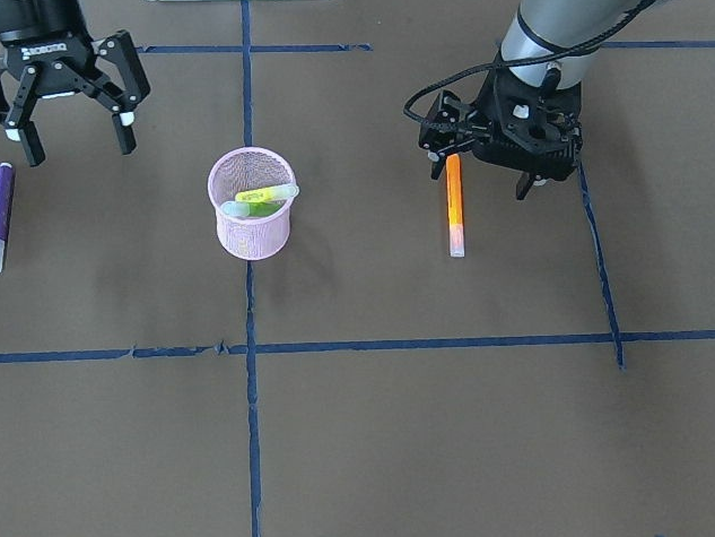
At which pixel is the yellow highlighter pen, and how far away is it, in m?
(263, 195), 0.834 m
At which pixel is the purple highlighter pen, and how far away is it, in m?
(2, 202), 0.882 m
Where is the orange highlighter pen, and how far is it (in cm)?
(453, 162), 93.0 cm
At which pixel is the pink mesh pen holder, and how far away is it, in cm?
(237, 171), 85.9 cm
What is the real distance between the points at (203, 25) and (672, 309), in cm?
66.5
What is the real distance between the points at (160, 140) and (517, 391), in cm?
49.9
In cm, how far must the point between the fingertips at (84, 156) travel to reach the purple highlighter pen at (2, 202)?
21.7
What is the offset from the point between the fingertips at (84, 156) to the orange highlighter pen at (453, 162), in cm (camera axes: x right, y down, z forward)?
38.0, -2.0, 21.2
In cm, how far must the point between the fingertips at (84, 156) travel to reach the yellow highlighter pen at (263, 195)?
19.9
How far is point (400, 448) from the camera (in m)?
0.80
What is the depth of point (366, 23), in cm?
101.9
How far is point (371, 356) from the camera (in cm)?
83.6
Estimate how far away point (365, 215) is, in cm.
90.6
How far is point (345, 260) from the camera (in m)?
0.88
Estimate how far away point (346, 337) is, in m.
0.84
